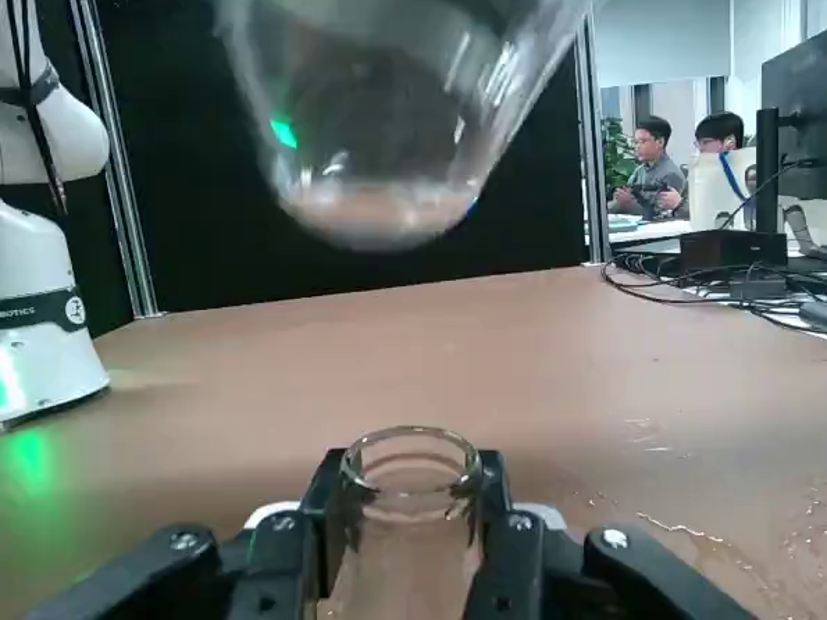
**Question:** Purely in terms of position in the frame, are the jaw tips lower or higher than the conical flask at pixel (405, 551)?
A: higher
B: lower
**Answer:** A

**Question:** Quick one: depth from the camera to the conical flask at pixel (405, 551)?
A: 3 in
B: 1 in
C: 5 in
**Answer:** C

